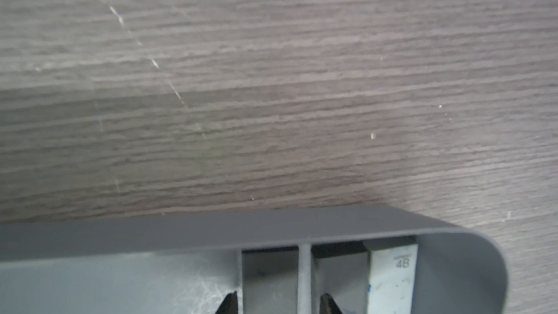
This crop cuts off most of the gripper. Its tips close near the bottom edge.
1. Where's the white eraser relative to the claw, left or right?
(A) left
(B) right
B
